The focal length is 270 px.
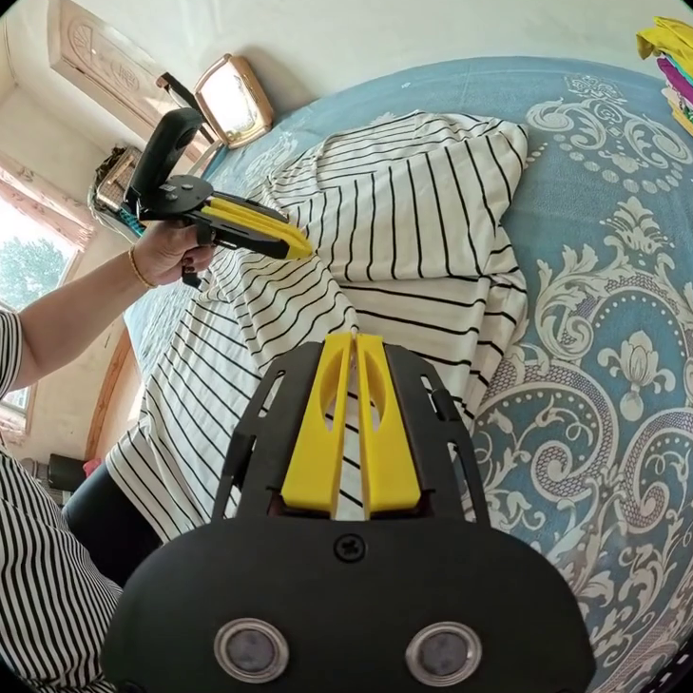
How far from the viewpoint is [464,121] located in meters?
0.301

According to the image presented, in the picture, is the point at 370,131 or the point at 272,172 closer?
the point at 370,131

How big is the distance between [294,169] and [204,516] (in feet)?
2.271

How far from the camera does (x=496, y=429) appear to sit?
0.563ft

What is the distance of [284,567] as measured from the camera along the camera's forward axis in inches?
1.61

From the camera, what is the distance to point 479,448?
17.2 cm

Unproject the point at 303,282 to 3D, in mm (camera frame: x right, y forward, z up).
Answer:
(-52, 319, 78)

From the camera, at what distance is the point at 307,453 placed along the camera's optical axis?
0.230ft

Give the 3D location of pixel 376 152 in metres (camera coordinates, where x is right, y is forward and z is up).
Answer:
(0.054, 0.399, 0.342)

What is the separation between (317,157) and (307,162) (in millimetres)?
39

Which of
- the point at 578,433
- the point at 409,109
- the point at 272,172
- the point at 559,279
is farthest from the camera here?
the point at 272,172

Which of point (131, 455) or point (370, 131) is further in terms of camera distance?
point (370, 131)

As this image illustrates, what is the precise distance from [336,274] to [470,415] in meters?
0.205

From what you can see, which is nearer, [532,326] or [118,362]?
[532,326]

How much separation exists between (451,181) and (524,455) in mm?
295

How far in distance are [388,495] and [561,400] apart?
171mm

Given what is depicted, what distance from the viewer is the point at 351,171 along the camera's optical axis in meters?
0.413

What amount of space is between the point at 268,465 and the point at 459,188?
320 mm

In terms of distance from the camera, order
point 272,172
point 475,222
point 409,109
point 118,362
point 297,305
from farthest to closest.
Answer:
point 118,362 > point 272,172 > point 409,109 > point 297,305 > point 475,222

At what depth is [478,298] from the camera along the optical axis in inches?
7.95

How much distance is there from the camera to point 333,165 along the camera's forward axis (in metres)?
0.459

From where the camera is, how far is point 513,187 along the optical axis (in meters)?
0.222

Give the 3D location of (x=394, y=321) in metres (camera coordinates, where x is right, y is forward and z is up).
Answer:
(0.044, 0.242, 0.023)
